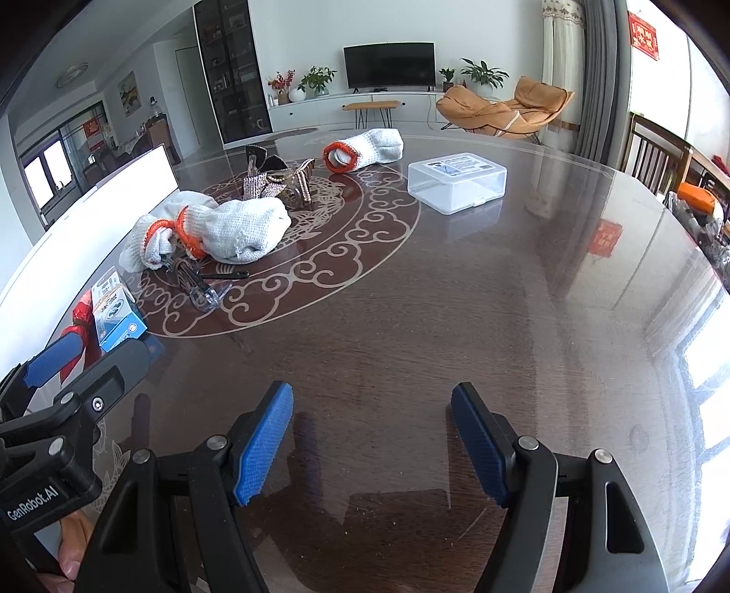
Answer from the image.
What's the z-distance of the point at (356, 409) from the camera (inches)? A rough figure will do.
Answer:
5 inches
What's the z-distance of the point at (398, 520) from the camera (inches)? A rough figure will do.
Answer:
4 inches
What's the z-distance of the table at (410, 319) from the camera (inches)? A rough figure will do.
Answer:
6 inches
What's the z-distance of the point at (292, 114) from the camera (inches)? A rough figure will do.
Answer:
90 inches
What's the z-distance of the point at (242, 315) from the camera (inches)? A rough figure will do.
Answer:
7 inches
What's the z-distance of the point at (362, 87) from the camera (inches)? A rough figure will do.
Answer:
82 inches
